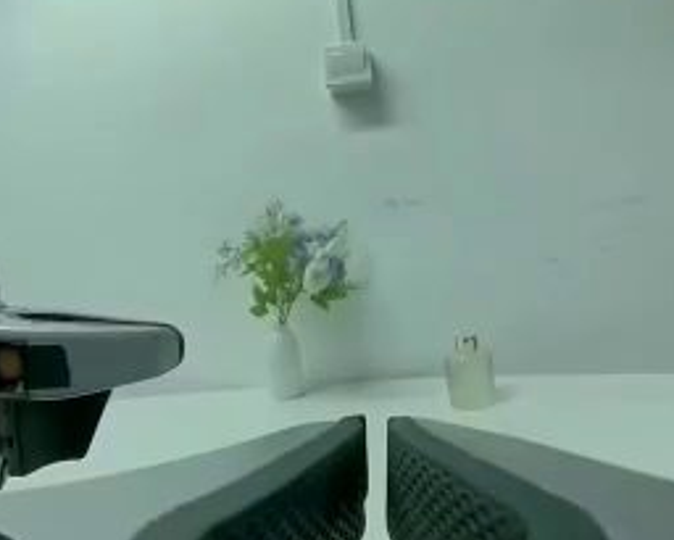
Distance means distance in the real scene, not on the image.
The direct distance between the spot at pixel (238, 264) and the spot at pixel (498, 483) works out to 60.9 centimeters.
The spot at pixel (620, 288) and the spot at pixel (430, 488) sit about 79.5 centimeters from each other.
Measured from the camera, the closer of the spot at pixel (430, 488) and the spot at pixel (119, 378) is the spot at pixel (430, 488).
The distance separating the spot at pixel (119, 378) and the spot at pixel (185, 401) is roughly 67.1 centimeters.
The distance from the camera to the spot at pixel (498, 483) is 7.3 centimeters.
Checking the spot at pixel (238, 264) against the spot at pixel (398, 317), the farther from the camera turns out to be the spot at pixel (398, 317).
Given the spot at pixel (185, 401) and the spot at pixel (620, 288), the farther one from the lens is the spot at pixel (185, 401).
